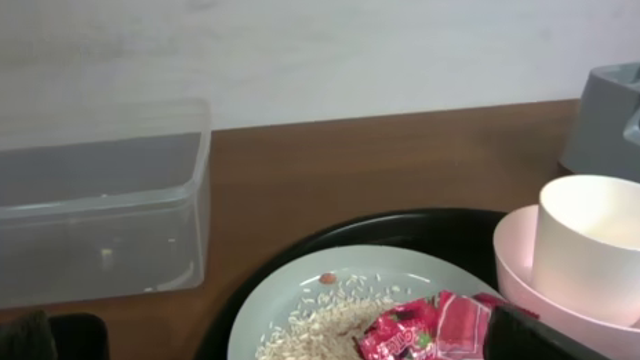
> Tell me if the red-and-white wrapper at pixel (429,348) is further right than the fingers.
Yes.
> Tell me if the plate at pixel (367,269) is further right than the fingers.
Yes.
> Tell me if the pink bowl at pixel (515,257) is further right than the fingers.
Yes.
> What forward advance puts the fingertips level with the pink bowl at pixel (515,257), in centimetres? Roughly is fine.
18 cm.
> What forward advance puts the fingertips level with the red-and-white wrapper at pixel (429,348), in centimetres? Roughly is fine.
11 cm.
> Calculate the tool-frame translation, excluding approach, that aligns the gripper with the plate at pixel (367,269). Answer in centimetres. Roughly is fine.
7 cm to the right / 15 cm down.
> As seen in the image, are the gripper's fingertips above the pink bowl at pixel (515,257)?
No.
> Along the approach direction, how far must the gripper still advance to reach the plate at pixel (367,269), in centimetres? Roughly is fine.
21 cm.
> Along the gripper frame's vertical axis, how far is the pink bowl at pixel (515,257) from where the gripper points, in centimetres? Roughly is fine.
12 cm down.
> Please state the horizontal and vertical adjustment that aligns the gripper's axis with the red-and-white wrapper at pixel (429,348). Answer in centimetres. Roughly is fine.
9 cm to the right / 13 cm down.
